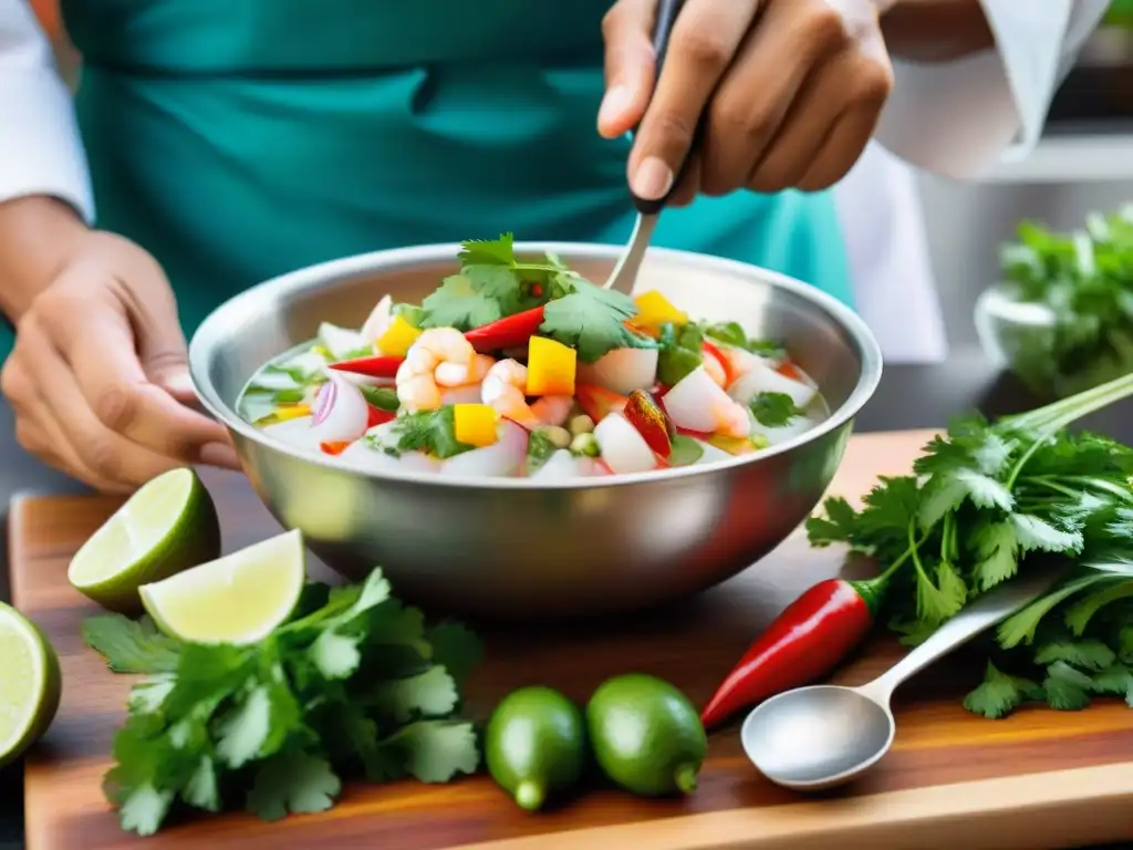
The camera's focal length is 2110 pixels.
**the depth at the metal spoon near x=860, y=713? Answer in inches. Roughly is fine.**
26 inches

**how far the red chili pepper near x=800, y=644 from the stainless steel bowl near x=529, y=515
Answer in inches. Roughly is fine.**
4 inches

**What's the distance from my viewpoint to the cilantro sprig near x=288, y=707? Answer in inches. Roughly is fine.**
24 inches

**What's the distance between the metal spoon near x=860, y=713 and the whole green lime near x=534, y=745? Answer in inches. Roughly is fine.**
4 inches

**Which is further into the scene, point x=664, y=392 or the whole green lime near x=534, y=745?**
point x=664, y=392

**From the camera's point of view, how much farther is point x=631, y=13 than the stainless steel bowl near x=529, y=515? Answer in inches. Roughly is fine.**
7 inches

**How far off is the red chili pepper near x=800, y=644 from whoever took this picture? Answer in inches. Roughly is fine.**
27 inches

